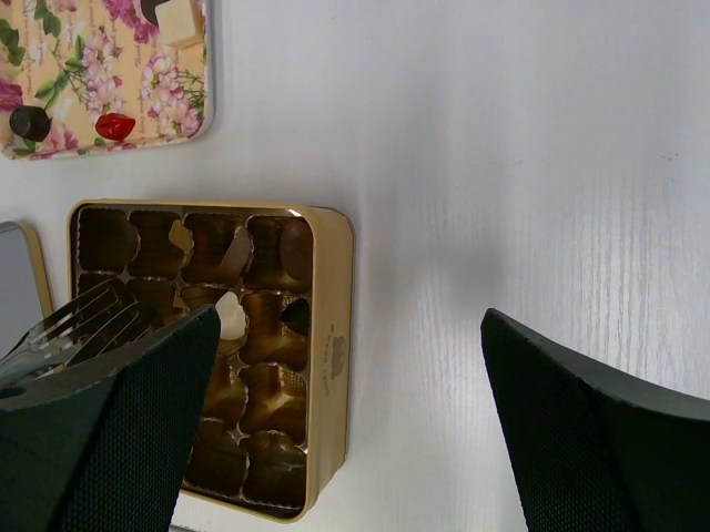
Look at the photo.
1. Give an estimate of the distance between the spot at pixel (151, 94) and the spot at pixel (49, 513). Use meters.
About 0.312 m.
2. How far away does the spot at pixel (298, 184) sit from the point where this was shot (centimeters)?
Depth: 28.6 cm.
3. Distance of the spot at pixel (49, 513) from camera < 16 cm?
yes
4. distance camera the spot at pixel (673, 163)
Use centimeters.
Somewhere near 21.6 cm.
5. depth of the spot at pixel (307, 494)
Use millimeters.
About 237 mm.
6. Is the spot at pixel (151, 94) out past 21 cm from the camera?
yes
